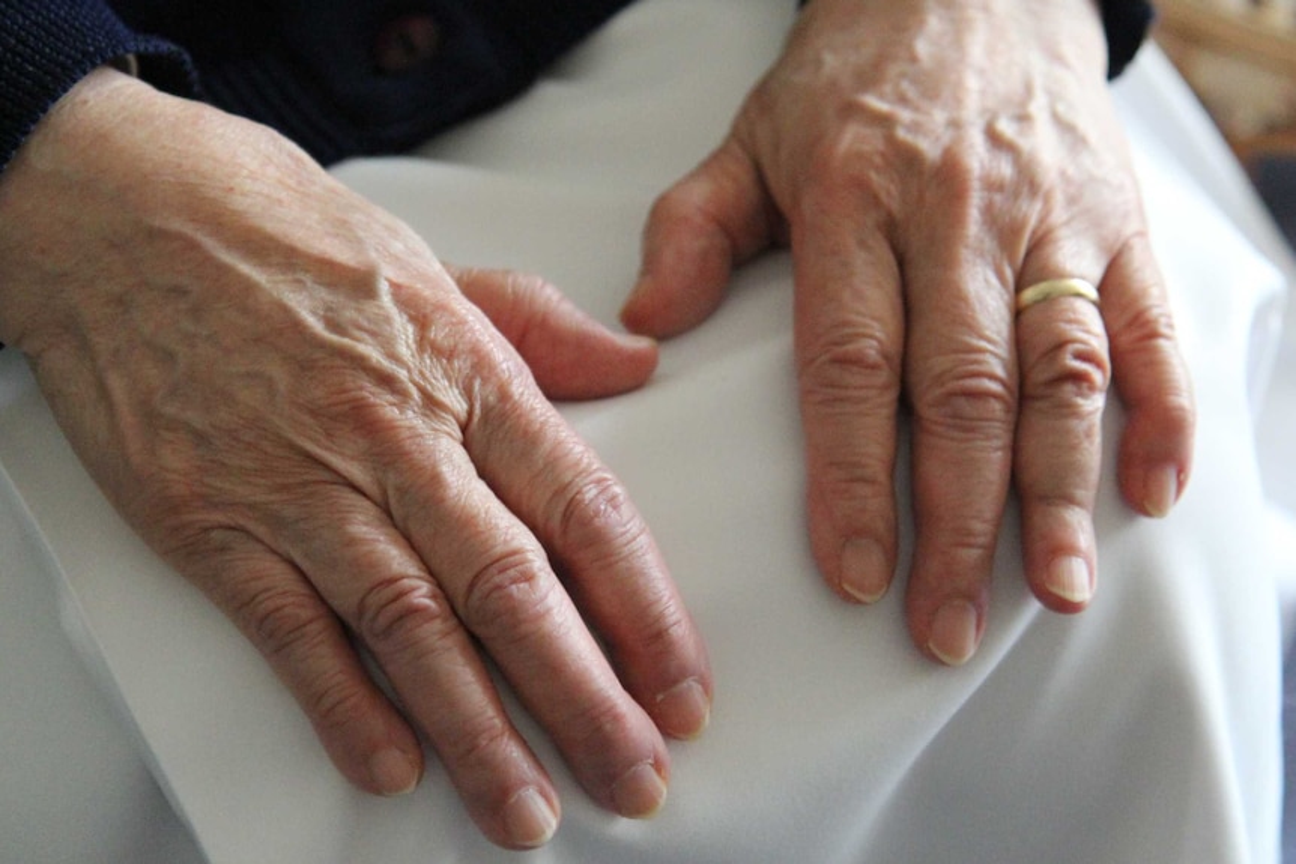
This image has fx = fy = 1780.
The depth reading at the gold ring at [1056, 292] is 42.2 centimetres.
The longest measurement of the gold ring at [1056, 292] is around 1.9 centimetres.
